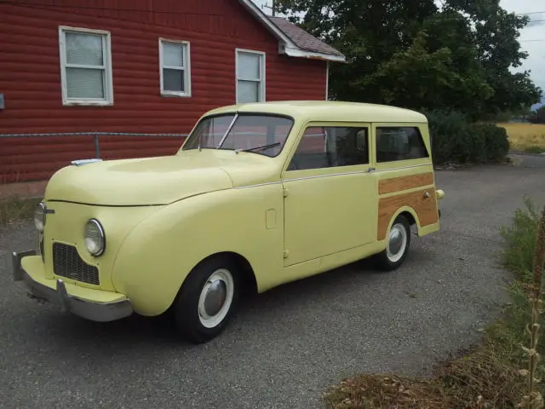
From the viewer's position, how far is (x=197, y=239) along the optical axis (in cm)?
338

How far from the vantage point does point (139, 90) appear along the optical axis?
11.0 meters

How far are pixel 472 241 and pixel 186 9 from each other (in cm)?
816

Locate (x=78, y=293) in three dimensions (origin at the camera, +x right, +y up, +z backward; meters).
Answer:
(-1.22, -0.56, -3.22)

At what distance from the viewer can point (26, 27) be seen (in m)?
9.26

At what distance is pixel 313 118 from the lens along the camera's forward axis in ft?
14.6

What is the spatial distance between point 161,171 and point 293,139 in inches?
47.1

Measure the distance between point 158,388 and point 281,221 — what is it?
5.10 ft

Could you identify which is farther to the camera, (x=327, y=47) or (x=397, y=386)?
(x=327, y=47)

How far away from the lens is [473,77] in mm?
19094

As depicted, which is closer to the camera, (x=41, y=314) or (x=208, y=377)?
(x=208, y=377)

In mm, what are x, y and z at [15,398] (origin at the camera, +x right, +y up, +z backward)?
(-1478, -1116, -2939)

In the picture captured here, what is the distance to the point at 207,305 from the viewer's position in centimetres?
362

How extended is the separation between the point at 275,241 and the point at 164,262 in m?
1.03

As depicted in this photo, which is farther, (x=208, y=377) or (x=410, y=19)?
(x=410, y=19)

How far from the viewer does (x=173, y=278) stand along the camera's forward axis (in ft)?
10.8

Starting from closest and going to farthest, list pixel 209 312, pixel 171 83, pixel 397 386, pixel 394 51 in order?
1. pixel 397 386
2. pixel 209 312
3. pixel 171 83
4. pixel 394 51

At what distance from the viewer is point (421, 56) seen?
58.3 feet

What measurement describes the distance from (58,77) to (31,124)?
1.04 meters

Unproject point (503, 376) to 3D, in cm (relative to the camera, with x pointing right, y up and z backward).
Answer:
(133, -99, -293)

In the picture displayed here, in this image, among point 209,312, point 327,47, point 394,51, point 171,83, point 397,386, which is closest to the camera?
point 397,386

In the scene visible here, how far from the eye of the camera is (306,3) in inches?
878

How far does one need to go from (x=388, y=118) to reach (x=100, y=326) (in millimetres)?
3398
